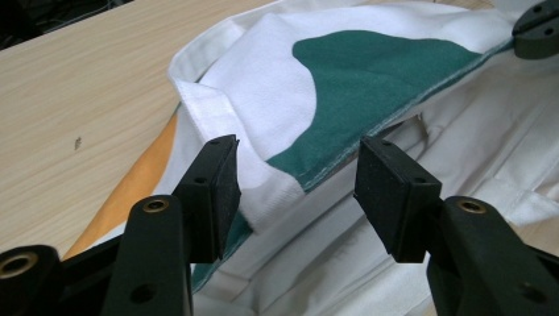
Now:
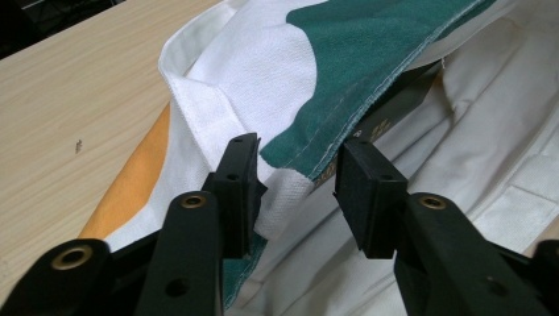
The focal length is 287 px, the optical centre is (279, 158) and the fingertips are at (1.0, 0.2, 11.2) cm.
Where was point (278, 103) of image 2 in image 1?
[280, 126]
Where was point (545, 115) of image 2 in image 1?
[500, 145]
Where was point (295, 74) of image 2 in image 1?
[298, 104]
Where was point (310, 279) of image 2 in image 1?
[294, 278]
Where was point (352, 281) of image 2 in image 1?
[332, 280]
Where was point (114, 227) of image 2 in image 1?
[115, 224]
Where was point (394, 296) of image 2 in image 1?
[367, 295]
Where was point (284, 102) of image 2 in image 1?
[285, 125]
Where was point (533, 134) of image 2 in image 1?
[489, 161]
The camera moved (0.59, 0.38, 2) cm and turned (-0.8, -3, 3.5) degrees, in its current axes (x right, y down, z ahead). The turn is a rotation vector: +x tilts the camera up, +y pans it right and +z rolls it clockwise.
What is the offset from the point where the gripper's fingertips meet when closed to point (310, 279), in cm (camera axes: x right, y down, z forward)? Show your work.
Match in image 1: (294, 278)
Lens distortion: small
Without the rotation = (294, 278) rotated by (0.8, 3, -3.5) degrees = (316, 272)
Disparity in y = 272 - 279 = -7 px, too small to triangulate
Depth ≈ 15.5 cm
Right of the camera = (x - centre x) × depth / focal length = (310 - 279) × 15.5 / 287 = 1.7 cm
Down from the camera = (y - centre y) × depth / focal length = (279 - 158) × 15.5 / 287 = 6.5 cm
From the fingertips = (right, down, depth) - fingertips = (1.7, 6.5, 15.5) - (1.0, 0.2, 11.2) = (0.7, 6.3, 4.3) cm
Would closing now pinch that exact spot? no
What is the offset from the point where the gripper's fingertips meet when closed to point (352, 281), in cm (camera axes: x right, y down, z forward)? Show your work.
Match in image 1: (332, 280)
Lens distortion: small
Without the rotation = (332, 280) rotated by (0.8, 3, -3.5) degrees = (355, 273)
Disparity in y = 273 - 281 = -8 px, too small to triangulate
Depth ≈ 13.6 cm
Right of the camera = (x - centre x) × depth / focal length = (352 - 279) × 13.6 / 287 = 3.5 cm
Down from the camera = (y - centre y) × depth / focal length = (281 - 158) × 13.6 / 287 = 5.8 cm
From the fingertips = (right, down, depth) - fingertips = (3.5, 5.8, 13.6) - (1.0, 0.2, 11.2) = (2.5, 5.6, 2.4) cm
Would closing now pinch that exact spot? no
